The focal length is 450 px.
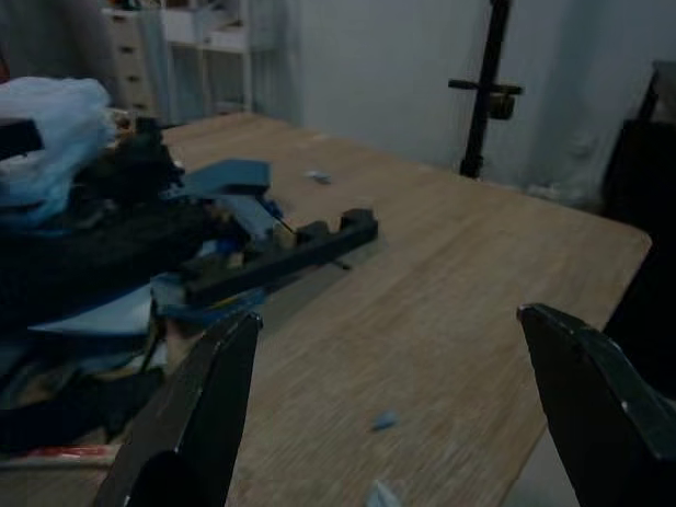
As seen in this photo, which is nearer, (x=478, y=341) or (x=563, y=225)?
(x=478, y=341)

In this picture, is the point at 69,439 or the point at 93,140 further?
the point at 93,140

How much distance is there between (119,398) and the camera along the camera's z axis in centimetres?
26.5

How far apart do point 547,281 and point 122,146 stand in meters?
0.416

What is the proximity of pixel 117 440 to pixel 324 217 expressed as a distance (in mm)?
290

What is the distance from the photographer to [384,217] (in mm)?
480

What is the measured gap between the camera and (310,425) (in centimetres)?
26.1

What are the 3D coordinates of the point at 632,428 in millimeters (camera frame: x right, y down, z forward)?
(45, 27, 66)

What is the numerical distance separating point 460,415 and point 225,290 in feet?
0.594

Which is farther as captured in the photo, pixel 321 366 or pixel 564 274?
pixel 564 274

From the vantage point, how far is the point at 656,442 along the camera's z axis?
0.063m

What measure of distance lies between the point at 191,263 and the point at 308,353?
11.0 cm

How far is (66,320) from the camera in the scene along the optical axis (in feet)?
0.967

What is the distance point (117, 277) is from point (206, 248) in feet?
0.268

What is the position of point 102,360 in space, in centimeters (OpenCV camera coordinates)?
(-15.6, 7.1, 29.5)

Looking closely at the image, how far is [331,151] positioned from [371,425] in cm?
47.4

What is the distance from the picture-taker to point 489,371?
0.964 ft

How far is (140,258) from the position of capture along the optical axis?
1.114 ft

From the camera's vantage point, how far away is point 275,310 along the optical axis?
13.71 inches

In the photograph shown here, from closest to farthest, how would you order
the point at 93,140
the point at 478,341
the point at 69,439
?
the point at 69,439, the point at 478,341, the point at 93,140

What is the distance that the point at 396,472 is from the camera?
23.5 cm

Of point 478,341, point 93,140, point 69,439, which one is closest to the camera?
point 69,439

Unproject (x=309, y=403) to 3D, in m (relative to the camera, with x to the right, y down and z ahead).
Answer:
(-0.018, 0.092, 0.273)
